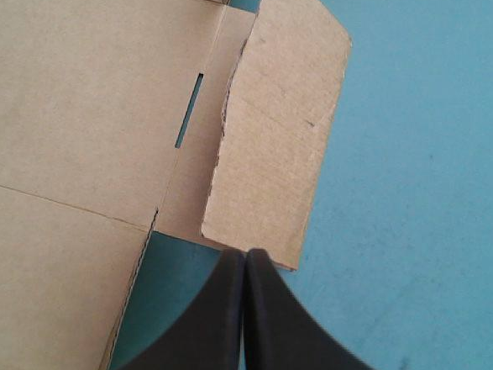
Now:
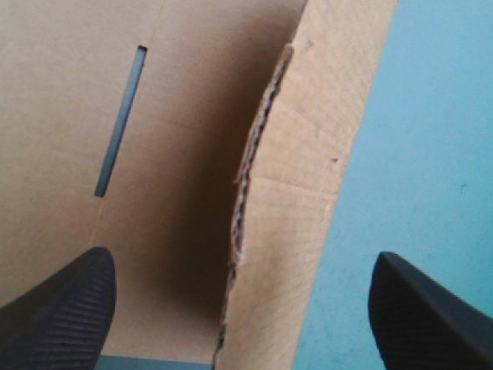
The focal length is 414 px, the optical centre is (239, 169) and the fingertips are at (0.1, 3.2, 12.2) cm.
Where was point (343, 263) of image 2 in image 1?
[334, 204]
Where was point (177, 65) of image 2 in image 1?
[218, 81]
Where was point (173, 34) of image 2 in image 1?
[217, 66]
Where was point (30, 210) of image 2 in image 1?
[144, 153]
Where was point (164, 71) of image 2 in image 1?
[211, 84]
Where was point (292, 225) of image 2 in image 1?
[271, 140]
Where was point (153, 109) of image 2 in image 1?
[205, 104]
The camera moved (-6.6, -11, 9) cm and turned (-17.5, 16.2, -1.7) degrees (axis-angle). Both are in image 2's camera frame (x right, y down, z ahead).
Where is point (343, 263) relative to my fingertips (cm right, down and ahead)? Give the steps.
In image 1: (334, 204)
Lens distortion: small
Without the rotation = (334, 204) rotated by (17.5, -16.2, 1.7) degrees = (216, 77)
Parallax in y = 77 - 263 = -186 px
Pixels from centre = 77 - 169 = -92 px
Depth = (focal length · move down - pixels from centre · move ahead) / parallax = (414 · (-11) - (-92) · 9) / (-186) = (-4554 - (-828)) / (-186) = -3726 / (-186) = 20.0 cm
Right of the camera = (x - centre x) · depth / focal length = (343 - 239) · 20.0 / 414 = 5.0 cm
Down from the camera = (y - centre y) · depth / focal length = (263 - 169) · 20.0 / 414 = 4.5 cm
From the fingertips = (right, down, depth) - fingertips = (5.0, 4.5, 20.0) - (0.1, 3.2, 12.2) = (4.9, 1.3, 7.8) cm
Would closing now pinch that exact spot? no
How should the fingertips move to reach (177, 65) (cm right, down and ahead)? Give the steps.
In image 1: (218, 81)
Lens distortion: small
Without the rotation = (218, 81) rotated by (17.5, -16.2, 1.7) degrees = (89, -79)
Parallax in y = -79 - 65 = -144 px
Pixels from centre = -79 - 169 = -248 px
Depth = (focal length · move down - pixels from centre · move ahead) / parallax = (414 · (-11) - (-248) · 9) / (-144) = (-4554 - (-2232)) / (-144) = -2322 / (-144) = 16.1 cm
Right of the camera = (x - centre x) · depth / focal length = (177 - 239) · 16.1 / 414 = -2.4 cm
Down from the camera = (y - centre y) · depth / focal length = (65 - 169) · 16.1 / 414 = -4.0 cm
From the fingertips = (right, down, depth) - fingertips = (-2.4, -4.0, 16.1) - (0.1, 3.2, 12.2) = (-2.5, -7.2, 3.9) cm
Would closing now pinch that exact spot? no
